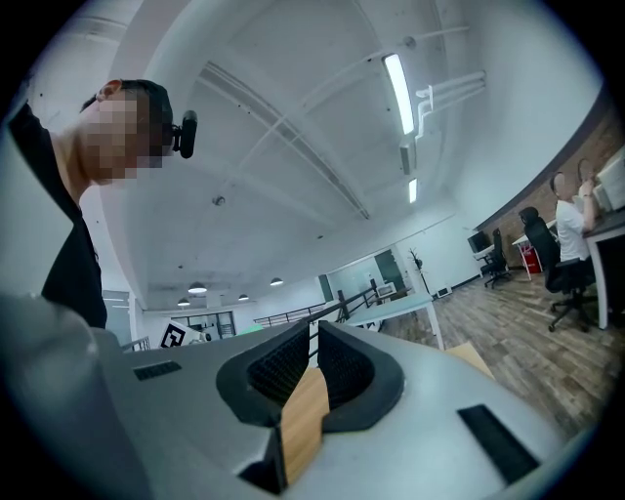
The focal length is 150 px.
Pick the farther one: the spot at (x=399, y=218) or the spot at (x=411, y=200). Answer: spot at (x=399, y=218)
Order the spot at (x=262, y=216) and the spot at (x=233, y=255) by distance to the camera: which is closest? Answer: spot at (x=262, y=216)
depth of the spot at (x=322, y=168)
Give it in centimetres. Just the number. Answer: 279
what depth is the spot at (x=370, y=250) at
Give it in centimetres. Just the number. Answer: 517
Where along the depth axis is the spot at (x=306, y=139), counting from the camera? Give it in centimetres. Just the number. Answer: 201
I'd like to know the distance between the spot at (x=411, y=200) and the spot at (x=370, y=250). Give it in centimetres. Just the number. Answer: 220
